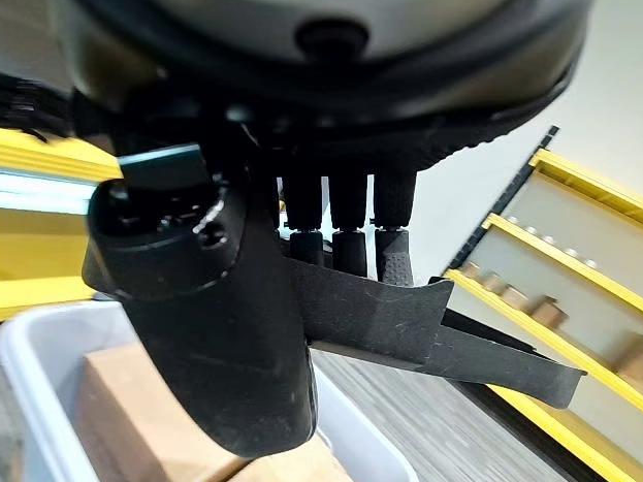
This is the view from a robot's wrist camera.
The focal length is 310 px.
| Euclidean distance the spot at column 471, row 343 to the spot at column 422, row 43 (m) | 0.11 |
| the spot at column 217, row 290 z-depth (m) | 0.06 |
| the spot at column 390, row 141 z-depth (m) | 0.06 |
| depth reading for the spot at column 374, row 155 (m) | 0.07 |
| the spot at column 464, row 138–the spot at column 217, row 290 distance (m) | 0.06 |
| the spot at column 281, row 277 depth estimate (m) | 0.07 |
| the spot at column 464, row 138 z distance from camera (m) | 0.06 |
